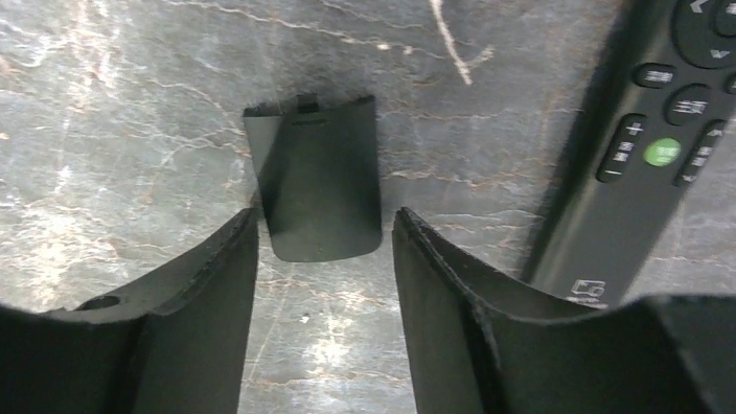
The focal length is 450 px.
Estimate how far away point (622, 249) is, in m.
0.150
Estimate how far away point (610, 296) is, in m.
0.161
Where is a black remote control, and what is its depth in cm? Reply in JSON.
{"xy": [696, 38], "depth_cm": 11.3}
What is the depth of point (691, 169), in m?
0.132
